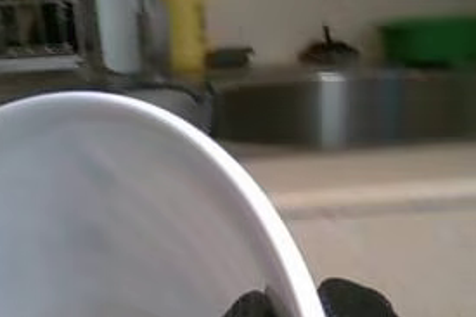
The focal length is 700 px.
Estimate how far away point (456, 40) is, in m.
0.78
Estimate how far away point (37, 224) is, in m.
0.14
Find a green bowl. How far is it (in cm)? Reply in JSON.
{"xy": [440, 40], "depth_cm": 77.8}
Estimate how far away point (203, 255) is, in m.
0.12
